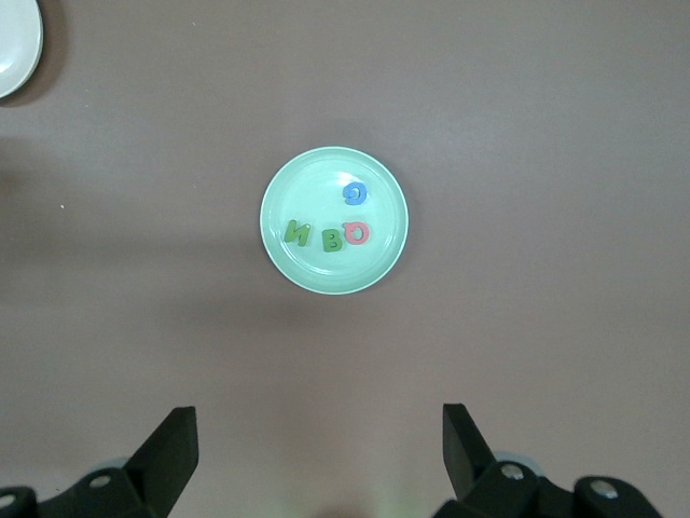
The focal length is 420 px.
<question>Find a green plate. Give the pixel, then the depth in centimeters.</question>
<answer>(x=335, y=275), 59cm</answer>
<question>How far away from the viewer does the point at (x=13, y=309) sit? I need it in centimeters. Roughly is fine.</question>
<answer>62</answer>
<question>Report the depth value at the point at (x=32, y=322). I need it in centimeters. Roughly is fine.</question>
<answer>62</answer>
